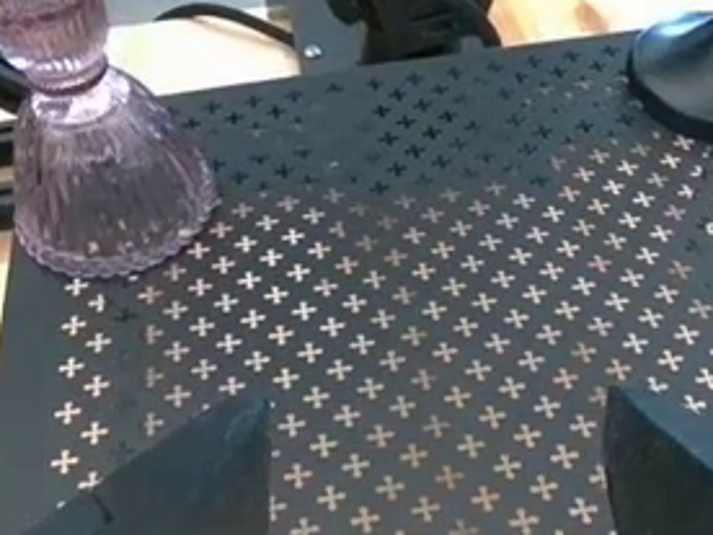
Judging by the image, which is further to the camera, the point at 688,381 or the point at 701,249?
the point at 701,249

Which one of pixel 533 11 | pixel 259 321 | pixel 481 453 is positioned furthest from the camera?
pixel 533 11

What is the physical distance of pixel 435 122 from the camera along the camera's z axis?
0.313 m

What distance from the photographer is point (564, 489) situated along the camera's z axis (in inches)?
8.63

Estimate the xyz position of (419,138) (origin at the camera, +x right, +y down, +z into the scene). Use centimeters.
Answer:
(2.3, -4.8, 30.8)

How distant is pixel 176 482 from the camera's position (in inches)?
2.90

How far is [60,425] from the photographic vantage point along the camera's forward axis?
23.9 centimetres

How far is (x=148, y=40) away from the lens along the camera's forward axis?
581 millimetres

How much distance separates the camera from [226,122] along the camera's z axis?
0.319 metres

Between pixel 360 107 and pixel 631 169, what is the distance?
0.103 m

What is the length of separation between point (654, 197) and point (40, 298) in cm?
20.7

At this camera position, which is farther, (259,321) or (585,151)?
(585,151)

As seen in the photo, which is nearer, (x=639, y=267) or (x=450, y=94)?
(x=639, y=267)

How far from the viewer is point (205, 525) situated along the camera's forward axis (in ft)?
0.235

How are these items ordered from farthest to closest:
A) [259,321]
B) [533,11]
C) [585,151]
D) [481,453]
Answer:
[533,11] > [585,151] > [259,321] > [481,453]

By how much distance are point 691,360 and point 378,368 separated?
91mm

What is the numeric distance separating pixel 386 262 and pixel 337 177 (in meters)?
0.044

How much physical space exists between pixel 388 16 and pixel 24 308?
0.809 feet

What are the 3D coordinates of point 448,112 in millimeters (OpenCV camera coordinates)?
(35, -59, 317)

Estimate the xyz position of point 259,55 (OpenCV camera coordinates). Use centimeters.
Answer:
(-6.4, -14.1, 55.9)

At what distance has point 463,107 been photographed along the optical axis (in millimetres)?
318

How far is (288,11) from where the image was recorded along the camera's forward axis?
56.8 cm

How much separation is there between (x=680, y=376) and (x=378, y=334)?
8.9 cm
